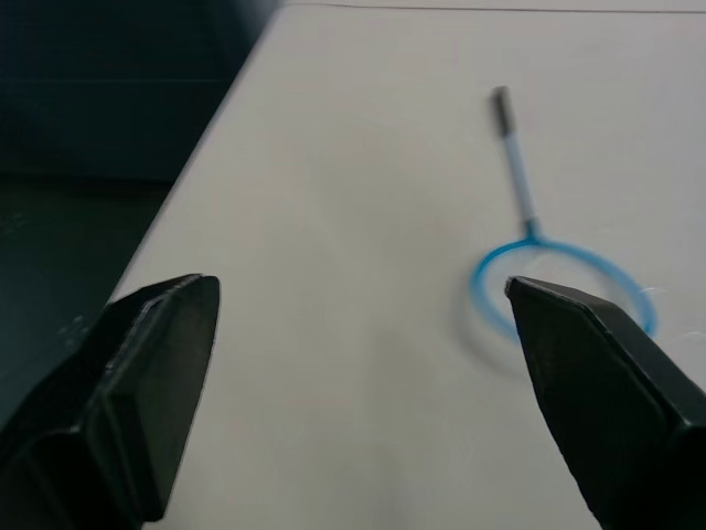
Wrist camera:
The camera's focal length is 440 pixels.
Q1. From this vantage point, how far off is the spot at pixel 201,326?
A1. 87 mm.

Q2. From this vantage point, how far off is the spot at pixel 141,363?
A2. 62 mm.

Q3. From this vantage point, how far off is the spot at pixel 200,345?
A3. 86 mm.

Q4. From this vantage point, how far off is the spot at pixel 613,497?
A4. 64 mm.

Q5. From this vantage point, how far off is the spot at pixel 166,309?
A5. 72 mm.

